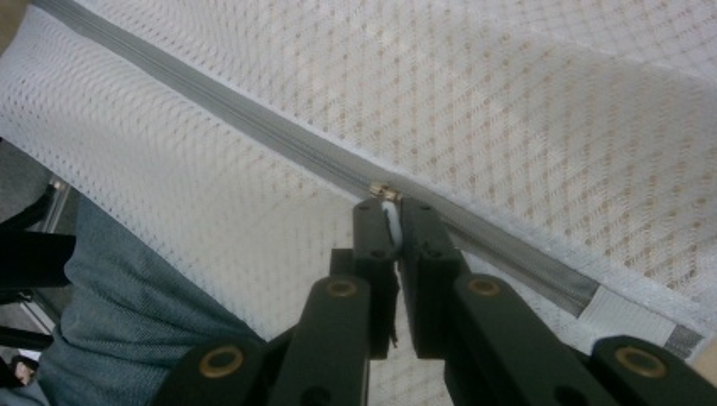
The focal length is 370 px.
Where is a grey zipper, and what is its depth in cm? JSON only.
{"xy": [553, 279], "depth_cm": 12.6}
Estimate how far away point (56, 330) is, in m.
0.30
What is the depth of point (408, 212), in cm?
10.1
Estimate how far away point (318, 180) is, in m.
0.17
